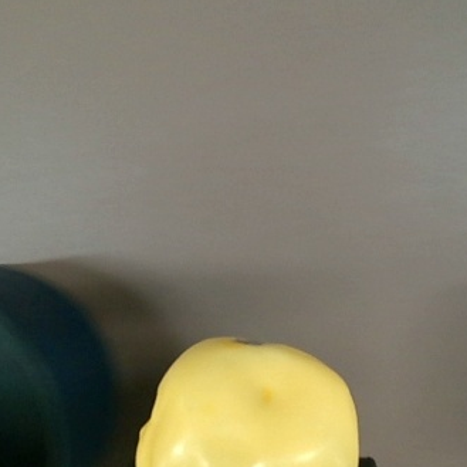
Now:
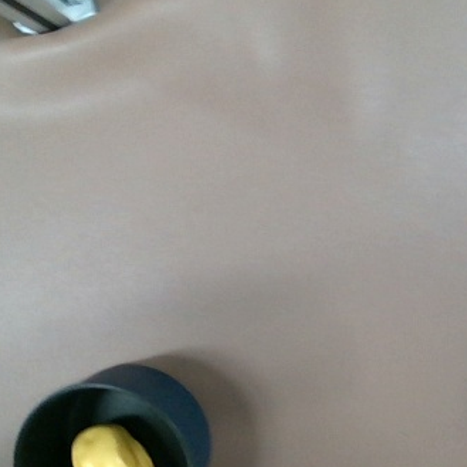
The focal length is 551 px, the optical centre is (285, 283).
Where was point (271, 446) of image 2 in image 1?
hidden
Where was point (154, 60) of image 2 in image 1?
out of view
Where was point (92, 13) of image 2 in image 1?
out of view
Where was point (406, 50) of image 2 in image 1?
out of view
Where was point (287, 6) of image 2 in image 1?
out of view
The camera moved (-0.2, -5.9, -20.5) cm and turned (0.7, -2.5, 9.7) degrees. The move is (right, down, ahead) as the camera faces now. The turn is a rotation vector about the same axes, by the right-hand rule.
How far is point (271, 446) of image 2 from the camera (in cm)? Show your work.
Match in image 1: hidden, so can't triangulate
Estimated depth ≈ 55.0 cm
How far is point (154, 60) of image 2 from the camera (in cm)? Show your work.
Match in image 1: out of view, so can't triangulate
Estimated depth ≈ 51.7 cm
